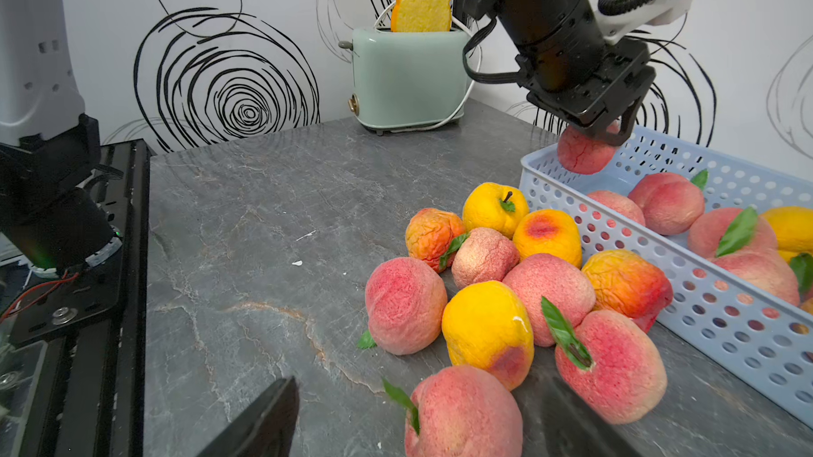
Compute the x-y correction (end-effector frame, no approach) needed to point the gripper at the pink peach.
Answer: Right: 7.0 inches, then up: 0.1 inches
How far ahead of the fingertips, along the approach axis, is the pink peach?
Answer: 10.2 inches
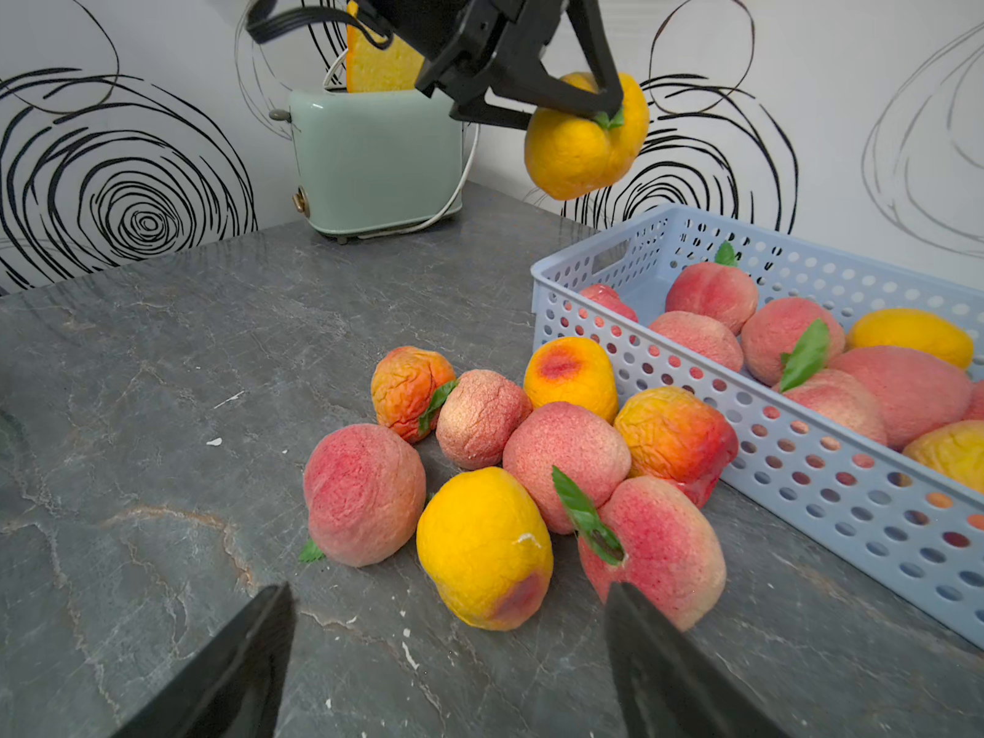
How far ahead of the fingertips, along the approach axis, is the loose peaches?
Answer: 3.7 inches
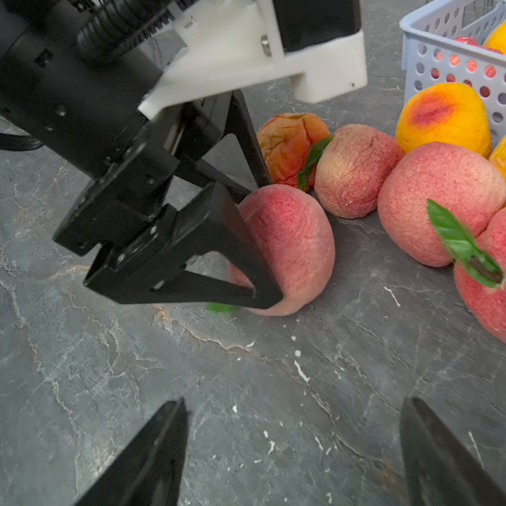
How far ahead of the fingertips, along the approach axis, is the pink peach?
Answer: 3.8 inches
